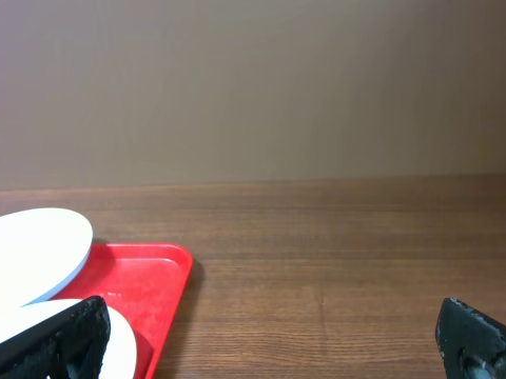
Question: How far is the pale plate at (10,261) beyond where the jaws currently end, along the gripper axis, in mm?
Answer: 254 millimeters

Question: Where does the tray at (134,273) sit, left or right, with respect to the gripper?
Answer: Left

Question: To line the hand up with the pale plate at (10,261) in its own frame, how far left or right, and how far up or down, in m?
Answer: Left 0.313 meters / down 0.174 meters

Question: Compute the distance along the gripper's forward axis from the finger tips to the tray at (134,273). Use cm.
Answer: 24.7 centimeters

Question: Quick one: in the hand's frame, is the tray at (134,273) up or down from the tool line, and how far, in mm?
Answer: Down 184 millimeters

